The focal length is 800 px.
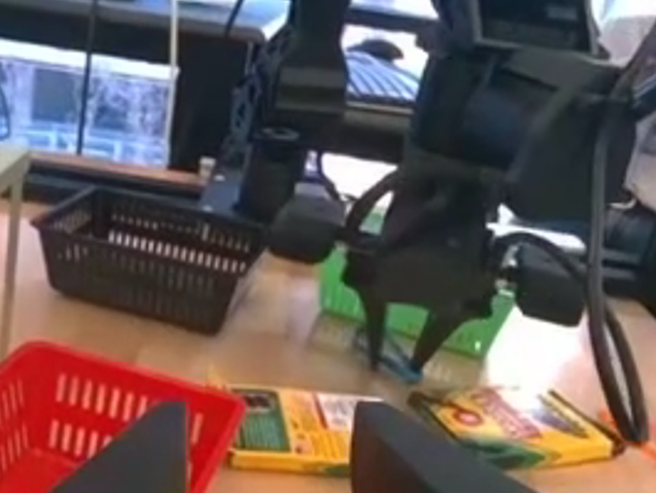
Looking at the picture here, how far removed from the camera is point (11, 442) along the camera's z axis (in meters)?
0.355

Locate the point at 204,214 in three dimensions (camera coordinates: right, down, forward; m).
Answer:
(-0.100, -0.025, 0.635)

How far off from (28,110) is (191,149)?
1943 millimetres

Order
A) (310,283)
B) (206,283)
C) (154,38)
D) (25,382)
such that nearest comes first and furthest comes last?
(25,382) → (206,283) → (310,283) → (154,38)

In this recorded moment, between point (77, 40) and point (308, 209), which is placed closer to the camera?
point (308, 209)

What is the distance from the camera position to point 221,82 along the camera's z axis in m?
1.067

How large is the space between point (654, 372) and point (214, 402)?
0.405 metres

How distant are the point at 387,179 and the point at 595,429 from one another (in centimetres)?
19.9

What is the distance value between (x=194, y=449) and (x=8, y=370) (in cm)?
9.4

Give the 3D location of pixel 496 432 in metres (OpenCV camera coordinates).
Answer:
(0.096, 0.109, 0.483)

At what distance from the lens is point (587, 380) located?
1.990ft

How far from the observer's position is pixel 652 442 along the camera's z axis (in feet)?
1.754

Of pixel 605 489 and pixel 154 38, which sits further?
pixel 154 38

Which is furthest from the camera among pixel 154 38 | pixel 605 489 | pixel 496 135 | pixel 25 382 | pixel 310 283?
pixel 154 38

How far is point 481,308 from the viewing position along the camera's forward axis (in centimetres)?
50.2

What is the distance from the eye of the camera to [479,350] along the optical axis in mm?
604

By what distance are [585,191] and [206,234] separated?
1.022 ft

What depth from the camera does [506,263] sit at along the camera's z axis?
0.494m

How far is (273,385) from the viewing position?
1.637 ft

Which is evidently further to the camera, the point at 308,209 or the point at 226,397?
the point at 308,209

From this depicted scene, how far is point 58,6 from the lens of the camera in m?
1.057

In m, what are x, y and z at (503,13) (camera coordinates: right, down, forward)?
(0.088, -0.119, 0.442)

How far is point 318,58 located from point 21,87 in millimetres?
2383
